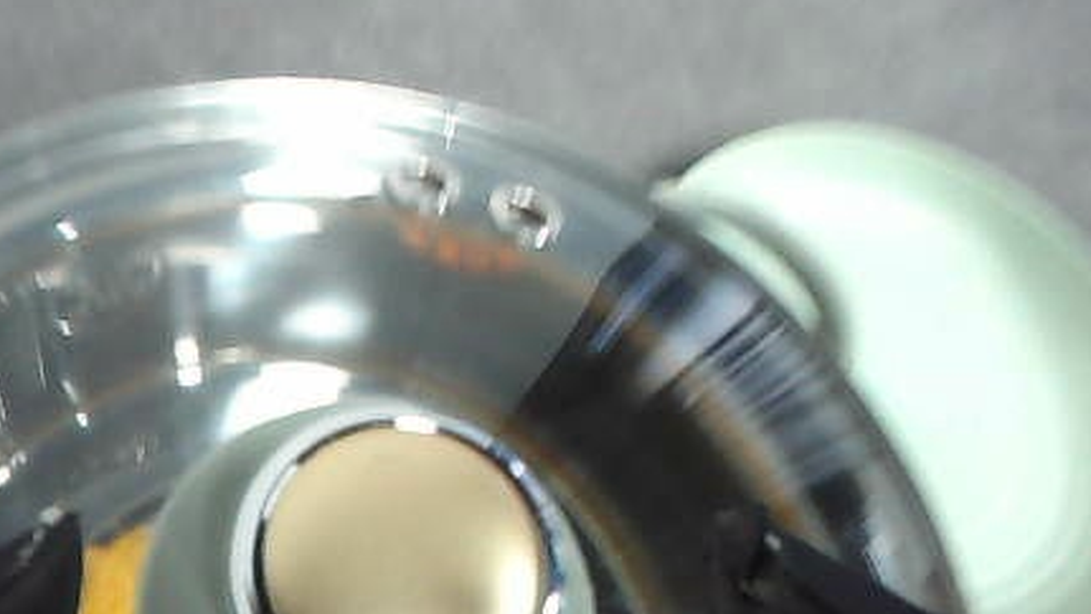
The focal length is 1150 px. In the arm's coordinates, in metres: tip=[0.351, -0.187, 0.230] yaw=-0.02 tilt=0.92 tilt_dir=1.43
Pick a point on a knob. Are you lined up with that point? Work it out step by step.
Knob: at (404, 579)
Where the gripper would land if lowered straight down: (368, 612)
Error right in the image ≈ 0.005 m
Error up in the image ≈ 0.005 m
Image right, in the arm's axes = (cos(yaw), sin(yaw)) = (cos(-0.02), sin(-0.02)) = (1.000, -0.020)
Image up, in the arm's axes = (-sin(yaw), cos(yaw)) = (0.020, 1.000)
Move = error right × image right + error up × image up = 0.005 × (1.000, -0.020) + 0.005 × (0.020, 1.000) = (0.005, 0.005) m
Target = tip + move = (0.351, -0.187) + (0.005, 0.005) = (0.356, -0.182) m
Length of the move = √(0.005² + 0.005²) = 0.007 m
Lined up (within 0.02 m)? 0.007 < 0.02, so yes
